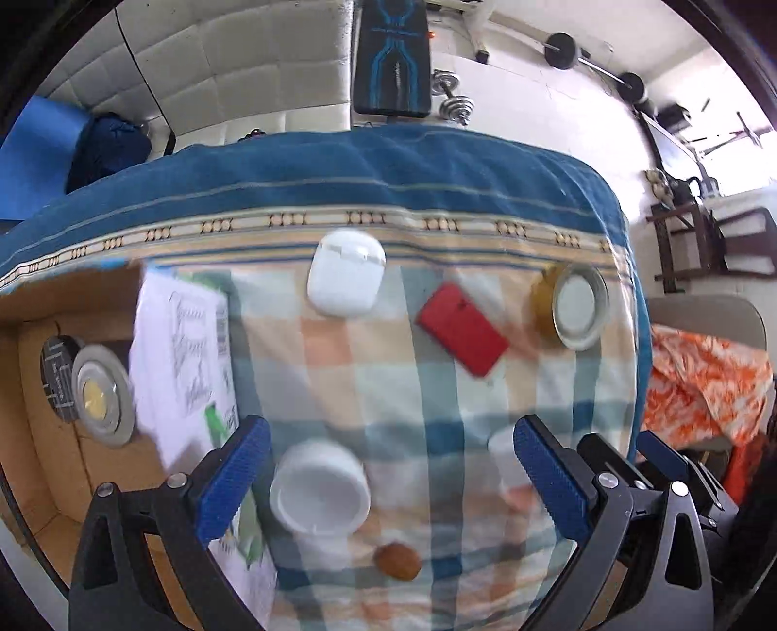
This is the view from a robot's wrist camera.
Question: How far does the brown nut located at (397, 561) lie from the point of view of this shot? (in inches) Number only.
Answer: 8

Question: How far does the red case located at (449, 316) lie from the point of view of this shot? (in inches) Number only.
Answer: 8

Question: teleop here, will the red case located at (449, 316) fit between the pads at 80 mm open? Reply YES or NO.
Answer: YES.

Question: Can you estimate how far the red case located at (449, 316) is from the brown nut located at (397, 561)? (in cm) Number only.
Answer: 21

